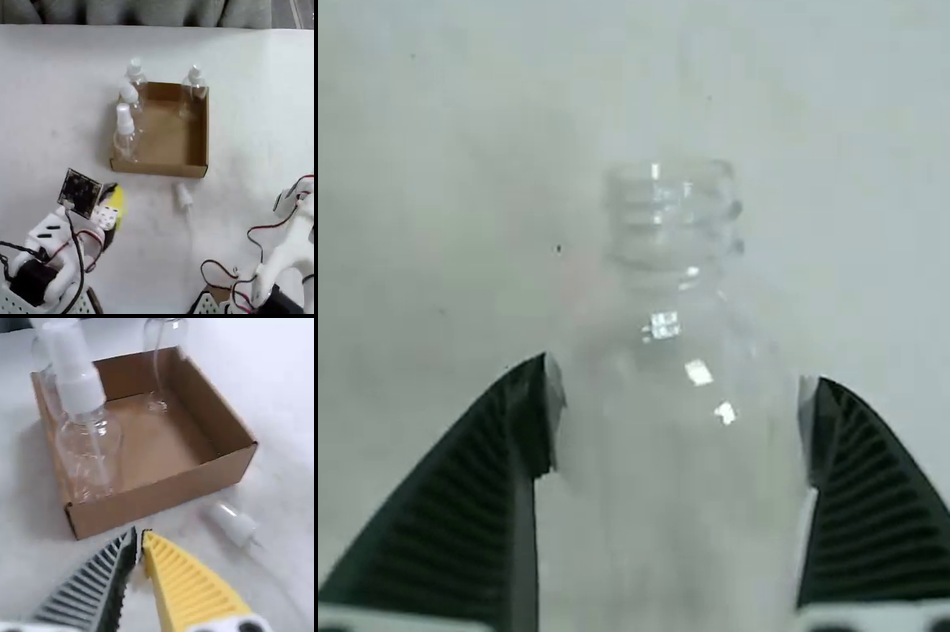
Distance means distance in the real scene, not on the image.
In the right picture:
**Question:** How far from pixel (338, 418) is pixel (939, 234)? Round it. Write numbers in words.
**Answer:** fourteen centimetres

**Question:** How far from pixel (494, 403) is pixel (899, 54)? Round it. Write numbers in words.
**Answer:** eleven centimetres

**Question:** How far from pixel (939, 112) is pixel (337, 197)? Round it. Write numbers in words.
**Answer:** thirteen centimetres

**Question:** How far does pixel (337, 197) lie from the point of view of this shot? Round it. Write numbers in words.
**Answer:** sixteen centimetres

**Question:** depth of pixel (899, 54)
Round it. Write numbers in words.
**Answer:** fifteen centimetres

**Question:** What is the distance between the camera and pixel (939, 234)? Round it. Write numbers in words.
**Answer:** sixteen centimetres

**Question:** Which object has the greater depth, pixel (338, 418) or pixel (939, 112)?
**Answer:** pixel (338, 418)

